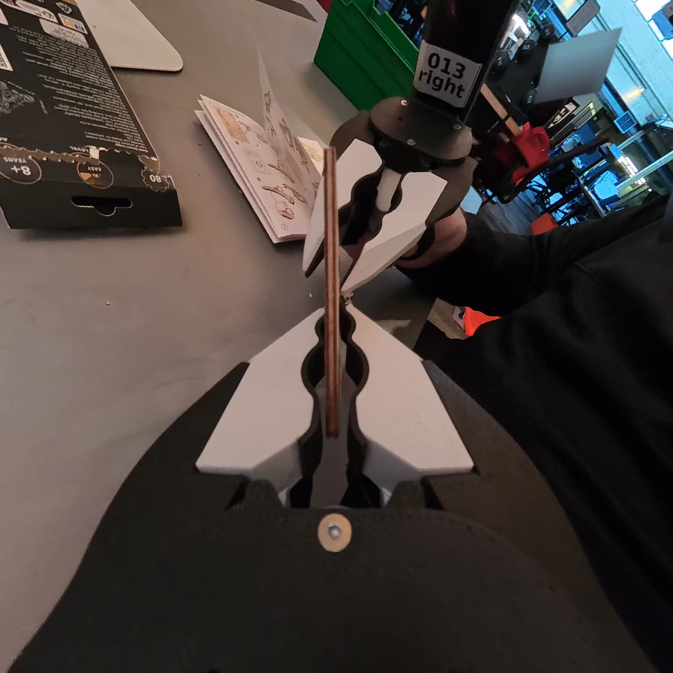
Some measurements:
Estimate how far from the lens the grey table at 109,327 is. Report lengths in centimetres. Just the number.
17.0

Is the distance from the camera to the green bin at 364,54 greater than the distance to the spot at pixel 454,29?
Yes.

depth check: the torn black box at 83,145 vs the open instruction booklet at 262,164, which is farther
open instruction booklet

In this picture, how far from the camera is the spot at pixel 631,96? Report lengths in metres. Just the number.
4.524

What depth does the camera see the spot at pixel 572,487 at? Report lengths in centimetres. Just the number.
19.1

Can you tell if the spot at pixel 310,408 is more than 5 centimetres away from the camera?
Yes.

